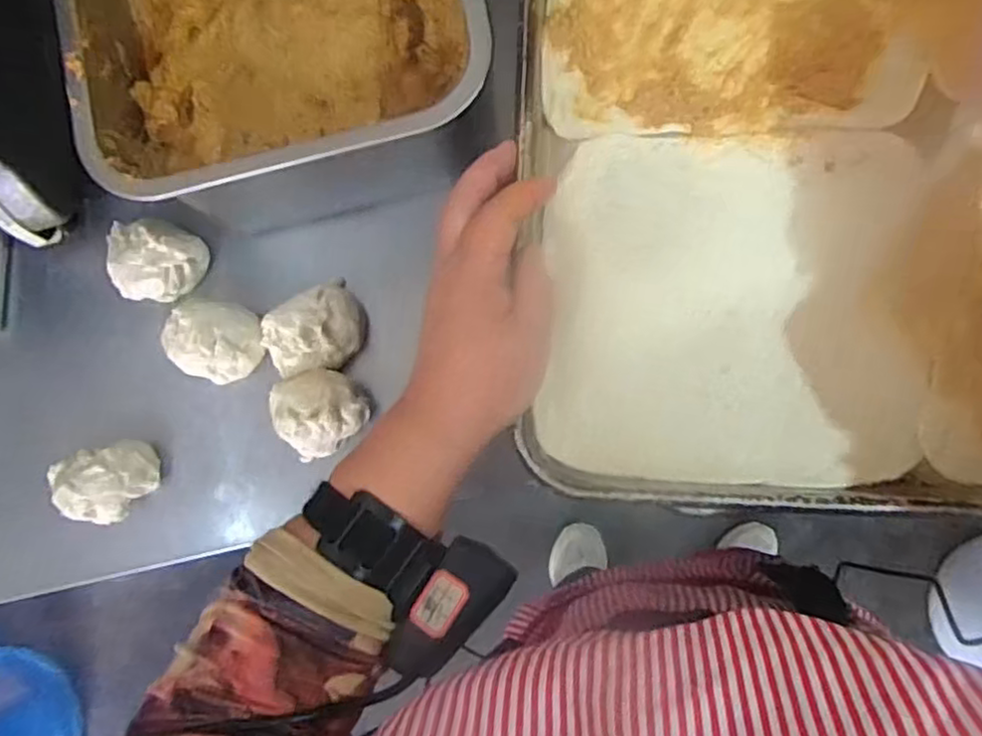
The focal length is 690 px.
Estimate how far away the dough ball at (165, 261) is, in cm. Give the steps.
Edges: (106, 261), (211, 261)
Real size ≈ 8.5 cm
Size in the image = 211 - 106 = 105 px
Distance = focal length × real size / size in the image = 690 × 8.5 / 105 = 55.9 cm
